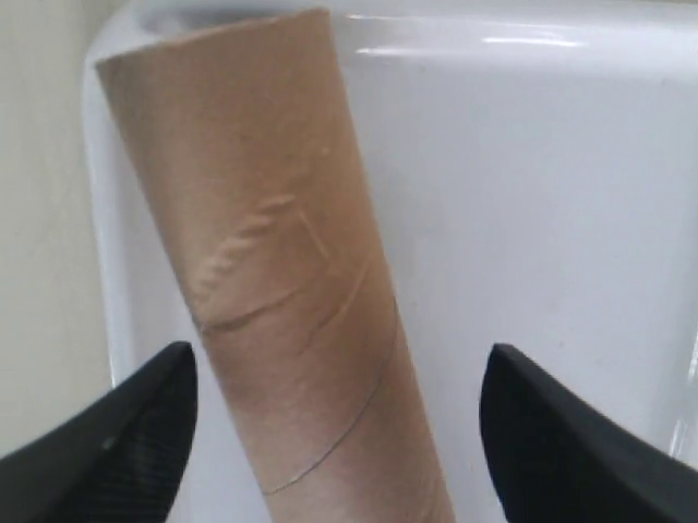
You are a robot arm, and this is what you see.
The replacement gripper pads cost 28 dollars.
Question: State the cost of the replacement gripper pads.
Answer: 28 dollars

Question: nearer the camera? the tube near (284, 272) or the tray near (536, 218)
Answer: tube

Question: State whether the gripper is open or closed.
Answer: The gripper is open.

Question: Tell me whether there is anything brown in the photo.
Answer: Yes, there is something brown in the photo.

Question: what depth is pixel (635, 276) at
Answer in mm. Leave out the unit.
Answer: 181

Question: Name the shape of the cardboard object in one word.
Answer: Cylindrical

